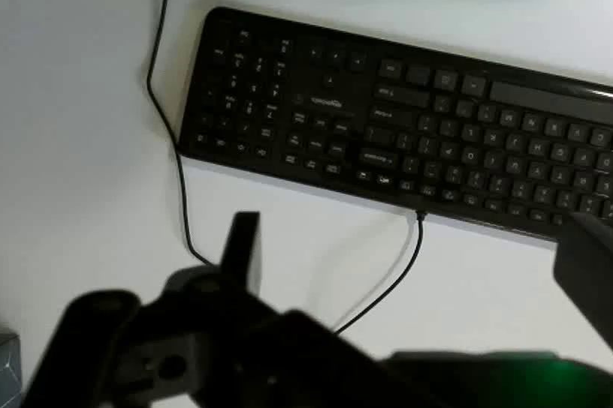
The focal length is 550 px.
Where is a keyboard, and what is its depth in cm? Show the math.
Pixel: (475, 140)
Edge pixels: (435, 214), (470, 57)
Apparent size = sqrt((470 - 435)^2 + (214 - 57)^2) = 161 px
Real size ≈ 13.8 cm
Distance = focal length * real size / apparent size = 550 * 13.8 / 161 = 47.1 cm
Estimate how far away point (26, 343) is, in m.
0.563
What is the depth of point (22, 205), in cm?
54.4
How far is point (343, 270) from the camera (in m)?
0.515
